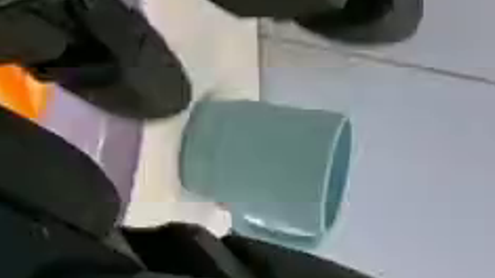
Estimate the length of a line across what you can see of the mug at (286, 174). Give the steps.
True size: about 10.2 cm
Opposite edges: (180, 161), (347, 183)
Size in pixels = sqrt((347 - 180)^2 + (183 - 161)^2) = 168 px
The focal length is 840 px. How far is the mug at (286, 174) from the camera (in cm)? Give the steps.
Distance = focal length * true size / size in pixels = 840 * 10.2 / 168 = 51.0 cm
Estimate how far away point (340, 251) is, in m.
0.68
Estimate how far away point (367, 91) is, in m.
0.58
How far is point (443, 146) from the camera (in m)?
0.59
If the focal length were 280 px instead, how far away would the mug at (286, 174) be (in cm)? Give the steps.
Distance = focal length * true size / size in pixels = 280 * 10.2 / 168 = 17.0 cm
